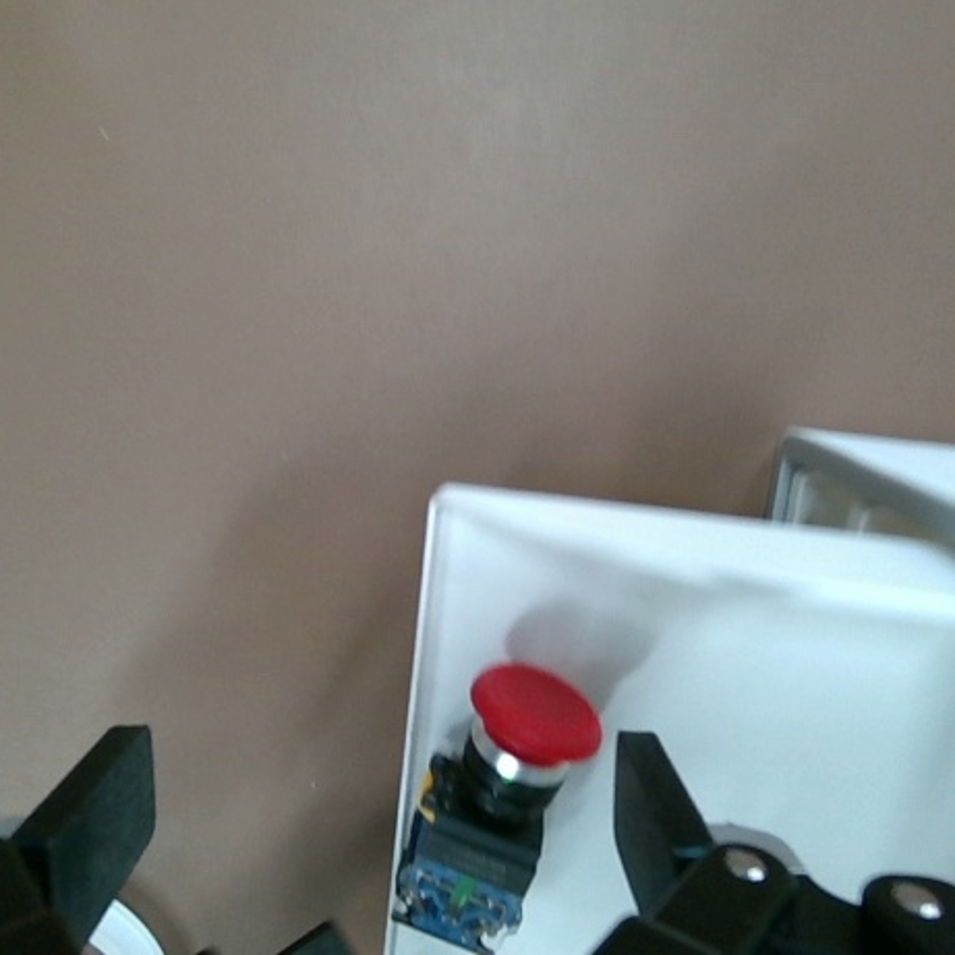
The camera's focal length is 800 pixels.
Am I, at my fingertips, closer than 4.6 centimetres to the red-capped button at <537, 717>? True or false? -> false
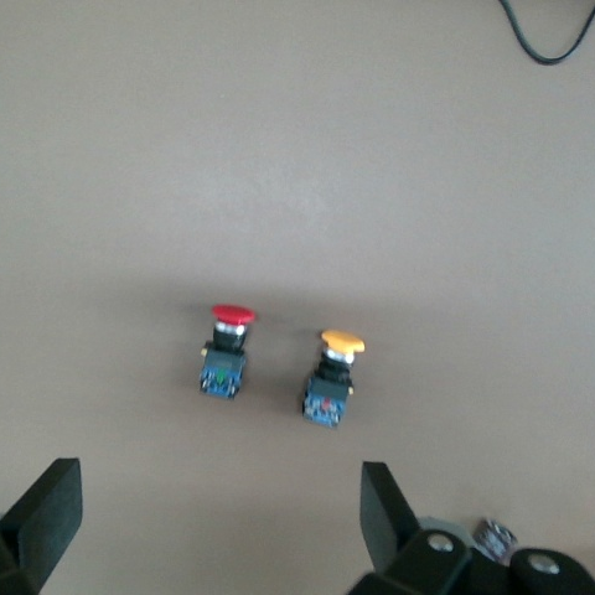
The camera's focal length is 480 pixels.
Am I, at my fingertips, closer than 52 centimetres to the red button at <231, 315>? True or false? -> true
